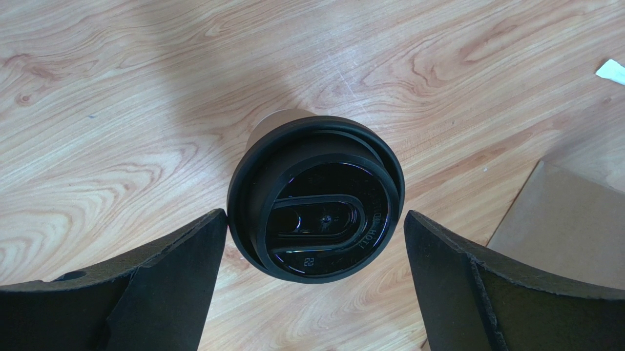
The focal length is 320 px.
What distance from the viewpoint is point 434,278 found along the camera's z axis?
0.111 metres

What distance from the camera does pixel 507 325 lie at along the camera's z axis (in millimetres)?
69

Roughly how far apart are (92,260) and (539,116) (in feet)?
1.280

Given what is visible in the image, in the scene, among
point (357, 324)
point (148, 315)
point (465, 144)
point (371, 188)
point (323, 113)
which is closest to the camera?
point (148, 315)

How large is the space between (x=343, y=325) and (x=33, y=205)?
286mm

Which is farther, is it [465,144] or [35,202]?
[465,144]

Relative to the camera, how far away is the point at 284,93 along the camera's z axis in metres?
0.219

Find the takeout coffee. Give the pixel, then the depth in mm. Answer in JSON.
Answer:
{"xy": [315, 198], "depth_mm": 126}

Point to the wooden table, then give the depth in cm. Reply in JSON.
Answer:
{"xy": [110, 109], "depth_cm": 19.7}

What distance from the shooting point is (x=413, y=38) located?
225 millimetres

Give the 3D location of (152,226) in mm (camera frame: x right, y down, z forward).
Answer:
(-123, 36, 236)

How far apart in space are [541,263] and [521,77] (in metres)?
0.168

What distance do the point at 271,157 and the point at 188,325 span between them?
67 millimetres

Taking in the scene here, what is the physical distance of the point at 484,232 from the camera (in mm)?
329

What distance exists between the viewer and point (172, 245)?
0.097 m

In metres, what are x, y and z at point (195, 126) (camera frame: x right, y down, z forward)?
(-0.082, -0.035, 0.214)

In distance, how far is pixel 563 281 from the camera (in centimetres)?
7.2

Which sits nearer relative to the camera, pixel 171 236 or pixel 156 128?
pixel 171 236

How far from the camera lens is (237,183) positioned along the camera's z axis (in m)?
0.129
